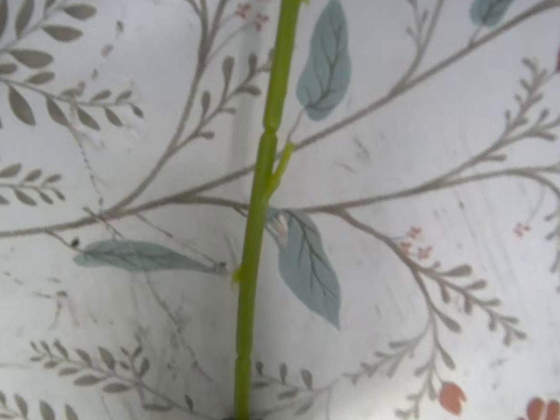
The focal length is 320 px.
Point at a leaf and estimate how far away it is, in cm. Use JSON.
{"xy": [322, 89], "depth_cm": 9.2}
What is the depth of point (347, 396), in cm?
9.9
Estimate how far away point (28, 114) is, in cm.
8.9
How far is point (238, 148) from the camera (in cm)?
9.2
